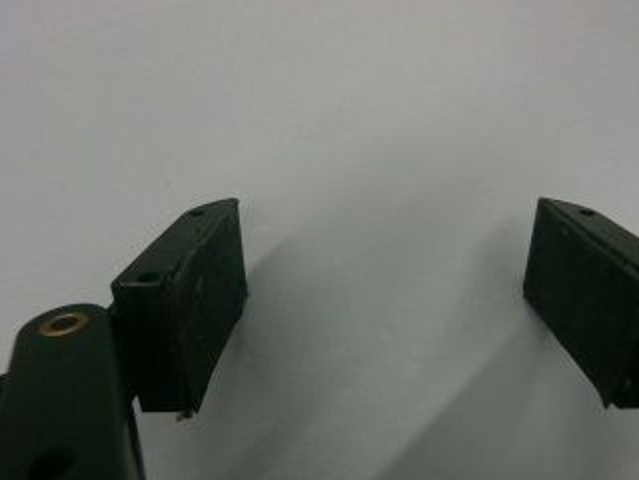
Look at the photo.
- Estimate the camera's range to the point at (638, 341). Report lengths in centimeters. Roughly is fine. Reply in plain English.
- Looks like 6 centimeters.
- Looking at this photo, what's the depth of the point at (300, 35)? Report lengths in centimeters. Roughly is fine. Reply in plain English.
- It's about 14 centimeters away.
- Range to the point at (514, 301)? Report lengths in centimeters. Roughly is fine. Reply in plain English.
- Maybe 10 centimeters.
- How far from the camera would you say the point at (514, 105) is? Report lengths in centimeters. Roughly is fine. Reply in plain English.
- 13 centimeters, roughly.
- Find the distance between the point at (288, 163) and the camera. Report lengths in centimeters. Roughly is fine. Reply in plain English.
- It's about 12 centimeters away.
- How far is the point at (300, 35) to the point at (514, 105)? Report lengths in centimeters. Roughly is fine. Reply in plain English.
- Around 7 centimeters.
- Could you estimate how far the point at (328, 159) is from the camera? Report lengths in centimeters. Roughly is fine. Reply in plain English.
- 12 centimeters, roughly.
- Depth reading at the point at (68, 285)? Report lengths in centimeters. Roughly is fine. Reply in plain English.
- Roughly 11 centimeters.
